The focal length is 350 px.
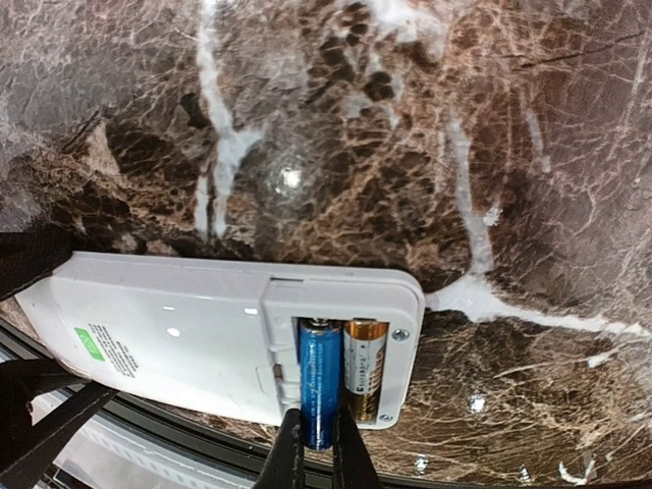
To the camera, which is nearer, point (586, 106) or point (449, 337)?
point (586, 106)

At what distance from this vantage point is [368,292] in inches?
2.91

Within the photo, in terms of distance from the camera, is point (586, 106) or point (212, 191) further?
point (212, 191)

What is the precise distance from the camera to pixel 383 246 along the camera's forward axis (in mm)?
78

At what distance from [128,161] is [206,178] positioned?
0.023 metres

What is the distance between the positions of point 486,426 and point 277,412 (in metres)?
0.079

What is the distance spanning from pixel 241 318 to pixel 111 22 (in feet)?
0.251

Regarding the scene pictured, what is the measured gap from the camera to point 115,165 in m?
0.081

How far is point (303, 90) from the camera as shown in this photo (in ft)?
0.209

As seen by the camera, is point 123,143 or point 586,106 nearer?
point 586,106

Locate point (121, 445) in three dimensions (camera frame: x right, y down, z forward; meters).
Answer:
(-0.140, 0.144, 0.195)

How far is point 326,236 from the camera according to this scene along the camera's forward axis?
0.263 ft

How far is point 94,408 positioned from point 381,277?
4.75 inches

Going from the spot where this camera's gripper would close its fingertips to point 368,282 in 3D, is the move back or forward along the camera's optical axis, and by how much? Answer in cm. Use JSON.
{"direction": "back", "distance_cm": 1.8}

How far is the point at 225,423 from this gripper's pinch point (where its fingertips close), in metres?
0.068

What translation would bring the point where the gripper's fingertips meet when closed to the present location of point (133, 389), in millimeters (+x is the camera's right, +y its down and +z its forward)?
(-65, -1, 11)

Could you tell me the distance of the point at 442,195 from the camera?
0.228 ft

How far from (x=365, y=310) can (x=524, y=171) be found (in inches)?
1.76

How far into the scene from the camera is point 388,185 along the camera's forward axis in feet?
0.233

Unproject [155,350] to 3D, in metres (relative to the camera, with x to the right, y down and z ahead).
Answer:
(-0.045, 0.030, 0.088)

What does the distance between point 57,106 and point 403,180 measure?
9.5cm

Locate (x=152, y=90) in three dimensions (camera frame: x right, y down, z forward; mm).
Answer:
(-38, -35, 69)

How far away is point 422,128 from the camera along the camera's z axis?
0.063 metres

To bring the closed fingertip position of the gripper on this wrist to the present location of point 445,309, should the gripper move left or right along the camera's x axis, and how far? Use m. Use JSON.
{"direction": "right", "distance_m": 0.033}

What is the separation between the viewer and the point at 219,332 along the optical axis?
0.078 m
